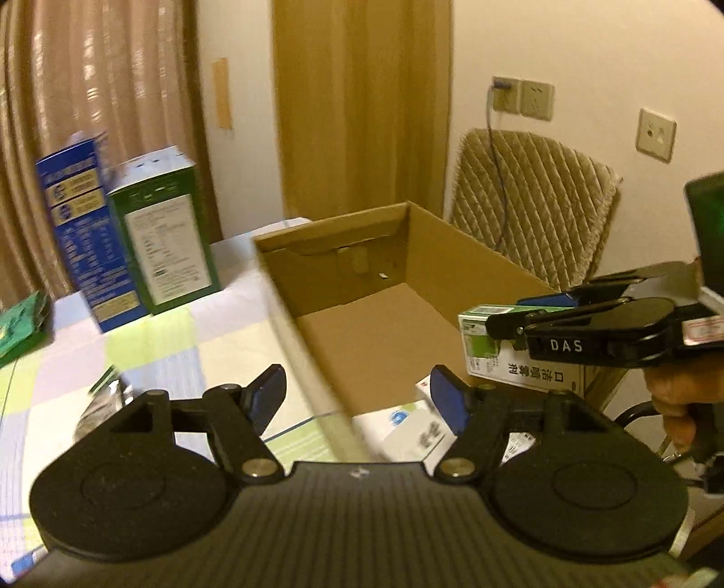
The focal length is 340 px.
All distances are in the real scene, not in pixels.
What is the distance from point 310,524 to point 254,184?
2.818 ft

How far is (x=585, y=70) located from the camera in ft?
1.544

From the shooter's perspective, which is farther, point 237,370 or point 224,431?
point 237,370

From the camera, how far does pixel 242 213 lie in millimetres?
998

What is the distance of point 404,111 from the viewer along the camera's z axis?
0.734 meters

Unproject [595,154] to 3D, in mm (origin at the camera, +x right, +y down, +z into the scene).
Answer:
(493, -283, 542)

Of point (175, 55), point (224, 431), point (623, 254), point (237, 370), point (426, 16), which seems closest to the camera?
point (224, 431)

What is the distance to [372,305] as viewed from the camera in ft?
1.497

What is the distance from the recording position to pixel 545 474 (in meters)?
0.052

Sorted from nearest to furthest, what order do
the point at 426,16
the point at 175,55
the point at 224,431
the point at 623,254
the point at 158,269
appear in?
the point at 224,431 → the point at 158,269 → the point at 623,254 → the point at 426,16 → the point at 175,55

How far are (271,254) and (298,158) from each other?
35.5 cm

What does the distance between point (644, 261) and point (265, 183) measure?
868mm

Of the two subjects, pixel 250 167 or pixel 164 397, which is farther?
pixel 250 167

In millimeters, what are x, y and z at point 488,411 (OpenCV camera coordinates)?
(34, 33, 82)

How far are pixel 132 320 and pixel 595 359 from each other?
541 mm

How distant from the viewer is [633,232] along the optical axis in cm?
52.6

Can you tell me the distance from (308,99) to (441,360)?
54.0 cm

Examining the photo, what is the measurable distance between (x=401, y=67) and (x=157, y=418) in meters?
0.823

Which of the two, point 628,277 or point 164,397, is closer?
point 164,397

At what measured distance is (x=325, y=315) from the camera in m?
0.439

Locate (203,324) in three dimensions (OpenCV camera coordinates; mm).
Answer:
(-214, 49, 425)

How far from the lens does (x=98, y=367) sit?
346 mm

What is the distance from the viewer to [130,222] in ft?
1.174
